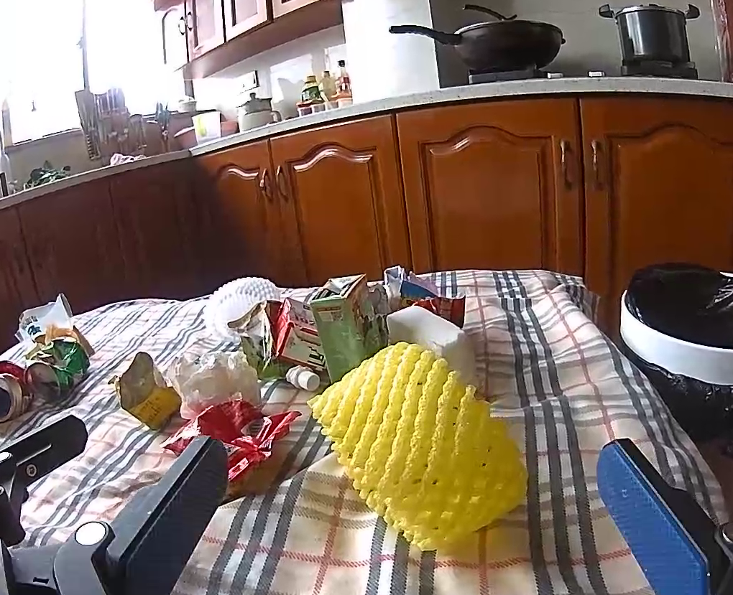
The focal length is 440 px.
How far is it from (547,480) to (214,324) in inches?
14.31

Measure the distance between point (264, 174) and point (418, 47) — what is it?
2.107 feet

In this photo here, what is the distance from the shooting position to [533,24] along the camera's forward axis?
955 mm

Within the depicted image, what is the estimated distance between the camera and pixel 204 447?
0.326 ft

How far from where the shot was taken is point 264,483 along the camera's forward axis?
9.84 inches

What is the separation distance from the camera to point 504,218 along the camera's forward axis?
3.262 feet

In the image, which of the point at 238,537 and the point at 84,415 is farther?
the point at 84,415

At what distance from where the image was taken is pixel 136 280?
1.444 meters

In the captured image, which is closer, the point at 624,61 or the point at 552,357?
the point at 552,357

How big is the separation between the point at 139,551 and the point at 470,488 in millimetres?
134

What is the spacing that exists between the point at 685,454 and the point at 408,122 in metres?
0.998

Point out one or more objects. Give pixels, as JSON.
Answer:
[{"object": "bin", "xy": [716, 340]}, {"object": "yellow foam fruit net", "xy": [420, 455]}]

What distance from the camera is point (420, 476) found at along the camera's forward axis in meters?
0.163

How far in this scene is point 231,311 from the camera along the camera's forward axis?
449 mm

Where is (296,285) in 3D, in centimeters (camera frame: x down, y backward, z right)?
(-4.1, -145.4, -23.2)

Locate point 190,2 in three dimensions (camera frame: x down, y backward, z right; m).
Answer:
(-1.393, -1.638, -0.871)

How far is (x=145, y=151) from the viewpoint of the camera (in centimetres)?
172.4

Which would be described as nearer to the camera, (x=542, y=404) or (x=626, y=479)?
(x=626, y=479)
